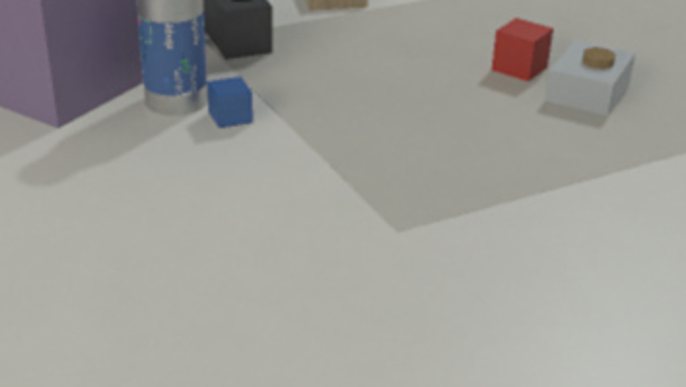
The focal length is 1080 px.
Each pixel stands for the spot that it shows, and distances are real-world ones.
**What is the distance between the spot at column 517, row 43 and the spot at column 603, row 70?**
Roughly 3 inches

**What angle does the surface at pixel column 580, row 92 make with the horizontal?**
Roughly 90 degrees

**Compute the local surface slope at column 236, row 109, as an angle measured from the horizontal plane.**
Roughly 90 degrees

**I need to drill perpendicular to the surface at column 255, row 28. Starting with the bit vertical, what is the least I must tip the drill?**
Roughly 90 degrees

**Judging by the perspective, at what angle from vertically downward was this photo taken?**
Roughly 59 degrees

